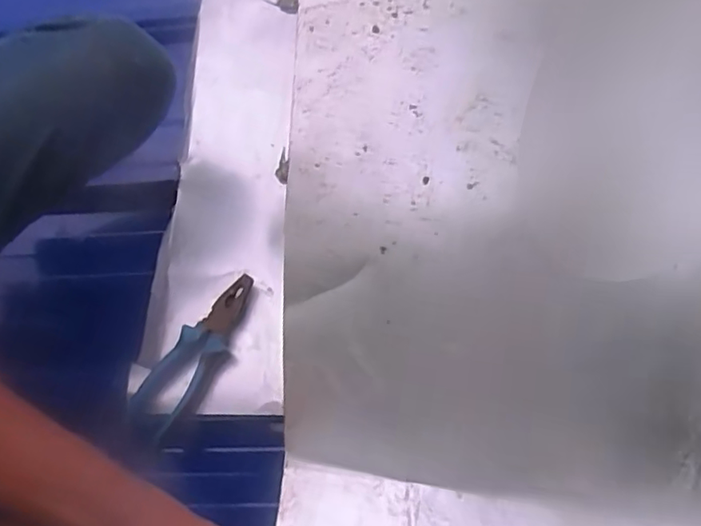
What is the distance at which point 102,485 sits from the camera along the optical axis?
32.3 cm

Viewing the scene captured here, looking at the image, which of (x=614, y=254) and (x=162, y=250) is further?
(x=162, y=250)

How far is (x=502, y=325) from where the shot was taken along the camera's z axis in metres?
0.324

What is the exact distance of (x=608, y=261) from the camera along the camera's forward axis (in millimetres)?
319

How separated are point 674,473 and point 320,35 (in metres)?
0.324

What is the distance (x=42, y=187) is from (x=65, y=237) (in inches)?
9.89

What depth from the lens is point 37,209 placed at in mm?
451

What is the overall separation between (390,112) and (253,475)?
0.426 m

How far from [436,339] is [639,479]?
15.2 cm

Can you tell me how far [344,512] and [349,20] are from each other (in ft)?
0.943

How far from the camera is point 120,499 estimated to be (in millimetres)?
322

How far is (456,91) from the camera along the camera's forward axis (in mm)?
309

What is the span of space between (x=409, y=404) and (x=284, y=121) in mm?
440

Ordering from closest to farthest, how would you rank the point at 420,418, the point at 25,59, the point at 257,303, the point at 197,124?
the point at 420,418
the point at 25,59
the point at 257,303
the point at 197,124

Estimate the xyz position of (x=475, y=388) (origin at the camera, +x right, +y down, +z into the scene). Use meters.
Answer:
(0.071, 0.071, 0.338)

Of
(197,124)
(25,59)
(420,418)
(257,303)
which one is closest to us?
(420,418)

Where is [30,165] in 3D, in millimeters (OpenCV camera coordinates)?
(-258, -79, 449)

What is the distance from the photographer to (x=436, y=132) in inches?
12.00

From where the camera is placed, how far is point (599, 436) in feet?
1.132

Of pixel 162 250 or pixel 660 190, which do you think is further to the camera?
pixel 162 250

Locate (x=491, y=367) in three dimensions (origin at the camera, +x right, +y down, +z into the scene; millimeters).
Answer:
(79, 58, 332)

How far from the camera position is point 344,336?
1.074ft

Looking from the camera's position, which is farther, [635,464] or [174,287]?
[174,287]
